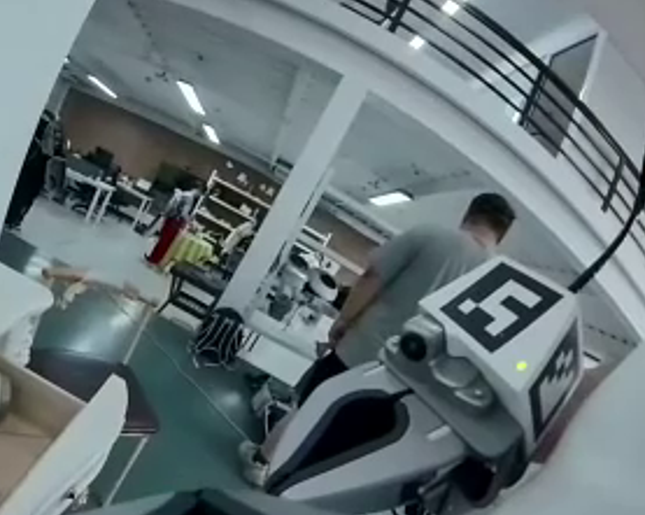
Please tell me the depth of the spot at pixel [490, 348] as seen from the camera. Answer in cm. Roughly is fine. 20 cm
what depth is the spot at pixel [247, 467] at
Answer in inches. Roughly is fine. 71 in
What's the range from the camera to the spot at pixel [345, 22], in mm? 2981 mm
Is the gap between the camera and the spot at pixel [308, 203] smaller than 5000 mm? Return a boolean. true
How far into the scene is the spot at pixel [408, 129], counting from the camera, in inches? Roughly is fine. 141 in
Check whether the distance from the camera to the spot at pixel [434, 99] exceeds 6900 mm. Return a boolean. false
